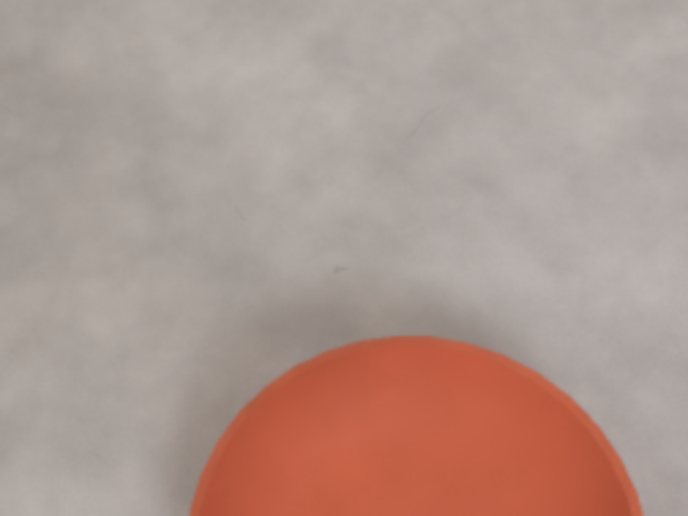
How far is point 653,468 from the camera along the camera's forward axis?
285mm

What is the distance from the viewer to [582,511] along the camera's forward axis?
10.39 inches

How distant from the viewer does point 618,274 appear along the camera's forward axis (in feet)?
1.05

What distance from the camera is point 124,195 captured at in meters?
0.35

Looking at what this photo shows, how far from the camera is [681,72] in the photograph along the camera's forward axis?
36.3 cm

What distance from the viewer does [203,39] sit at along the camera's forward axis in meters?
0.39

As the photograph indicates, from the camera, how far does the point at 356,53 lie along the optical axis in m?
0.38

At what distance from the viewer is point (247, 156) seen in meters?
0.36

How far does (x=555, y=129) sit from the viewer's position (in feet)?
1.16
